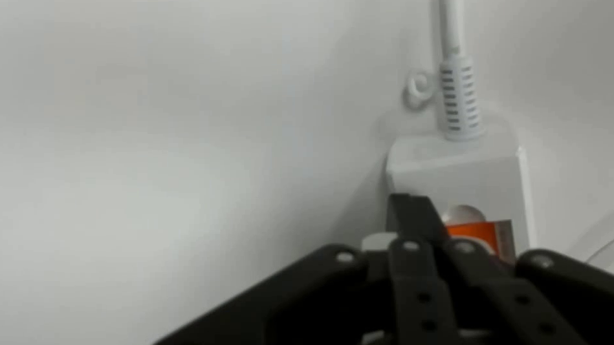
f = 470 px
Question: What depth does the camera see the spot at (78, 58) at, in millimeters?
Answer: The spot at (78, 58) sits about 243 mm away.

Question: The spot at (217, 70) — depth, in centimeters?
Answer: About 22.8 cm from the camera.

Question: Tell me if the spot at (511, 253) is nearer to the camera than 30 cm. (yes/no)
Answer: yes

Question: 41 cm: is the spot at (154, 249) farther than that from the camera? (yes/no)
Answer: no

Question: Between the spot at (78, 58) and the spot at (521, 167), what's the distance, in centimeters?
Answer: Close to 21.4 cm.

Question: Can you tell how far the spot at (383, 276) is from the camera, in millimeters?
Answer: 122 mm, roughly.

